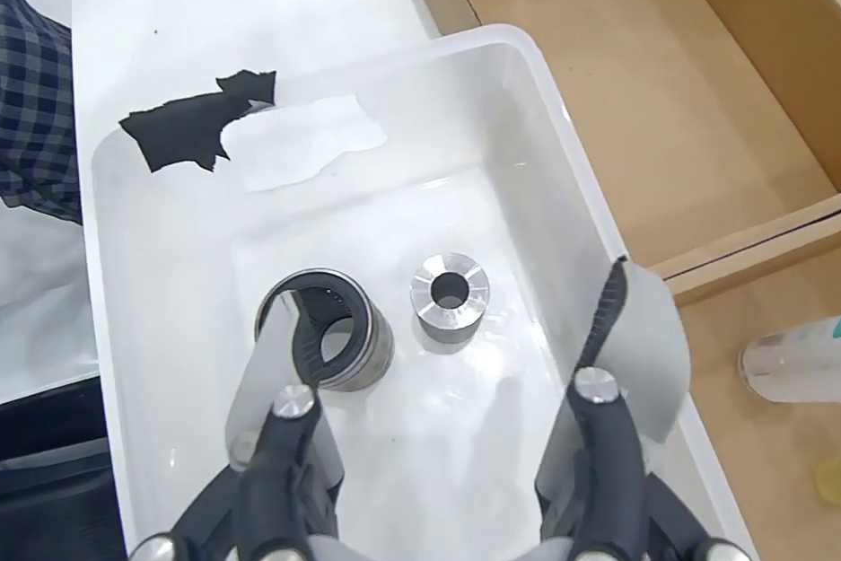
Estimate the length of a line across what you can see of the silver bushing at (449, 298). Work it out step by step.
Actual span ≈ 3.8 cm
Edges: (410, 298), (489, 298)
Span in the image = 489 - 410 = 79 px
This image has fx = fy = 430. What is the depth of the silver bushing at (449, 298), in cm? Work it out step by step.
Distance from the camera = focal length · actual span / span in the image = 430 · 3.8 / 79 = 20.7 cm
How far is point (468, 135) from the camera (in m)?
0.25
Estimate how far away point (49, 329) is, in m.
0.48
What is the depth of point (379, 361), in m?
0.21
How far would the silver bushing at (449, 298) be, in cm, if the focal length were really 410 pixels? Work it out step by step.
Distance from the camera = focal length · actual span / span in the image = 410 · 3.8 / 79 = 19.7 cm
